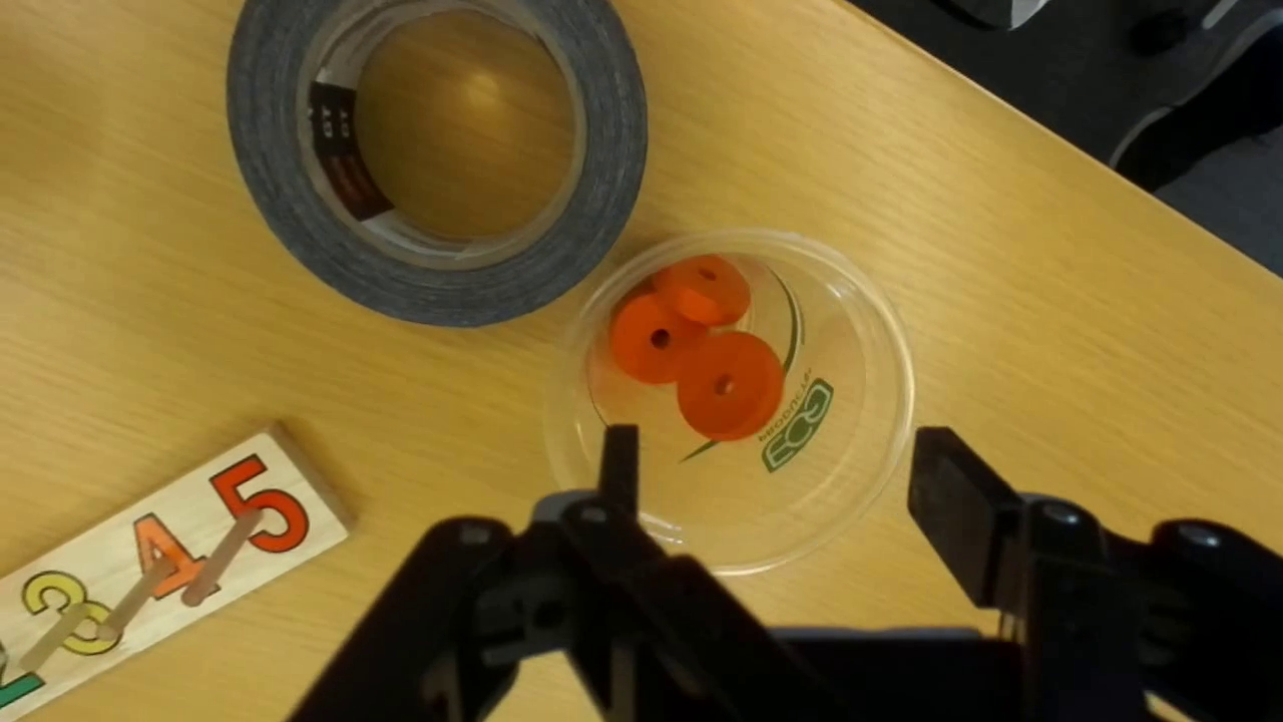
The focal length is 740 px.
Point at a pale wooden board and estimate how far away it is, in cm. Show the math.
Location: (195, 522)
Endpoints: (115, 514), (180, 629)
Apparent size = √((180 − 115)² + (629 − 514)²) = 132 px
True size ≈ 5.5 cm
Depth = focal length × true size ÷ apparent size = 740 × 5.5 ÷ 132 = 30.8 cm
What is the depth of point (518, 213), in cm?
27.2
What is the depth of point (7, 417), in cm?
27.9
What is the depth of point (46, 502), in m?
0.29
